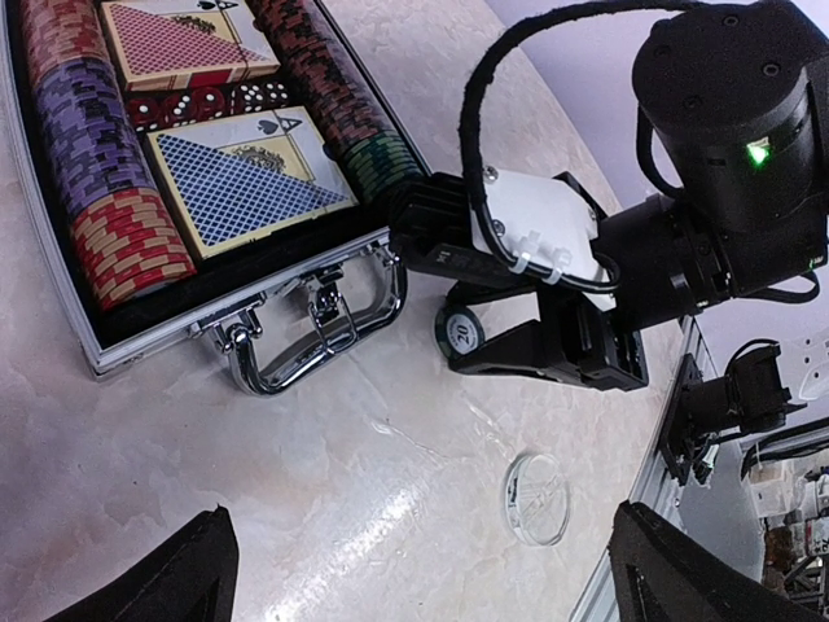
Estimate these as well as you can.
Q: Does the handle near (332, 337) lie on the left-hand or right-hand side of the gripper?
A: left
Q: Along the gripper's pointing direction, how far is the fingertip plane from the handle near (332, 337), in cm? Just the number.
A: 11.7
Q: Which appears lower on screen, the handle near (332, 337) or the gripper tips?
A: the gripper tips
